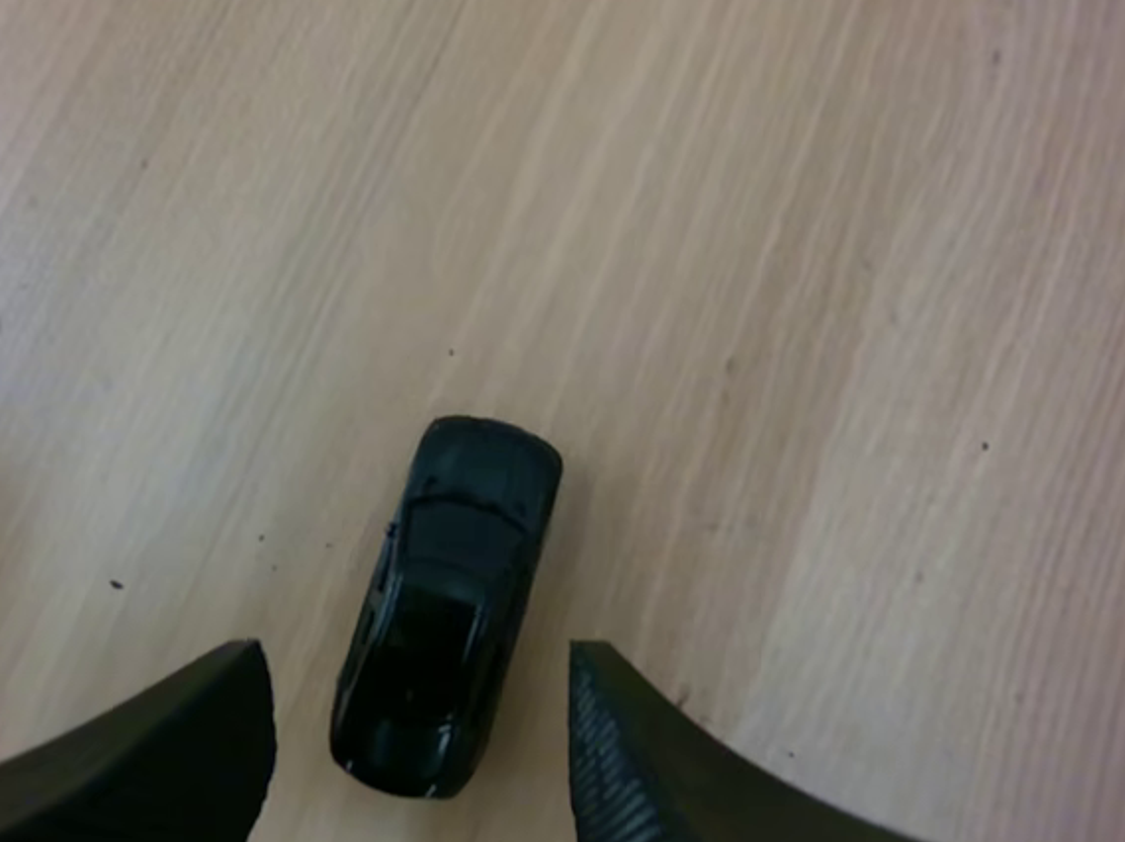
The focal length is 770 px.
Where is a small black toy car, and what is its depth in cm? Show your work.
Pixel: (449, 603)
Opposite edges: (388, 793), (496, 421)
Size in the image = √((496 − 388)² + (793 − 421)²) = 387 px
Physical size ≈ 6.8 cm
Distance from the camera = focal length × physical size ÷ size in the image = 770 × 6.8 ÷ 387 = 13.5 cm
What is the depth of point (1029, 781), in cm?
14.3
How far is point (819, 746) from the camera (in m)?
0.145
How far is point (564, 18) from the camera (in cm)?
17.0
